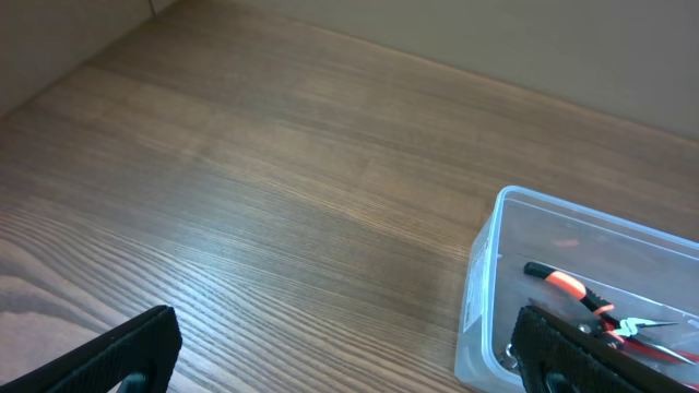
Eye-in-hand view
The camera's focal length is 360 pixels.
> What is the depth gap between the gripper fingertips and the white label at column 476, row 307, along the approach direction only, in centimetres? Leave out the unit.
16.3
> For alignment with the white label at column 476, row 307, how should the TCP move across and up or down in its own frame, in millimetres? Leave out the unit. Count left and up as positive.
(-111, -148)
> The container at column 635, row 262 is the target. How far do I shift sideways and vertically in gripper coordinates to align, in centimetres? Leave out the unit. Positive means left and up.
(-30.3, -15.3)
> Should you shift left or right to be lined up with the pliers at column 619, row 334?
right
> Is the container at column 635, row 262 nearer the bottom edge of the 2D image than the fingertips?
no
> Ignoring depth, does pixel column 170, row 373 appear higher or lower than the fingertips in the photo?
lower
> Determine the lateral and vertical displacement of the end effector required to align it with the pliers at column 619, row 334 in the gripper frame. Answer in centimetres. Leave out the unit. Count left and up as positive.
(-26.9, -20.3)
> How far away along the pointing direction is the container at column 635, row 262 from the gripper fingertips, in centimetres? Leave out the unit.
23.4
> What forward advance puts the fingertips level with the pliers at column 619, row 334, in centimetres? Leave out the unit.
18.3
